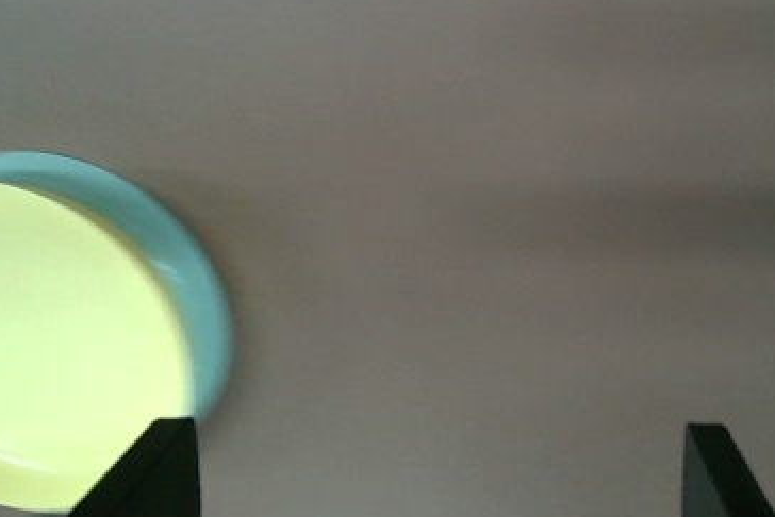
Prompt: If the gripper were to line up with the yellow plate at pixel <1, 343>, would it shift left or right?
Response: left

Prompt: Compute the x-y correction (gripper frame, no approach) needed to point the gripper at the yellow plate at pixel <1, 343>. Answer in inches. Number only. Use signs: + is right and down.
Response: (-9.7, 2.9)

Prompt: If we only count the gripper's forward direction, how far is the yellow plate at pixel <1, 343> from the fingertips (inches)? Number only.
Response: 9.9

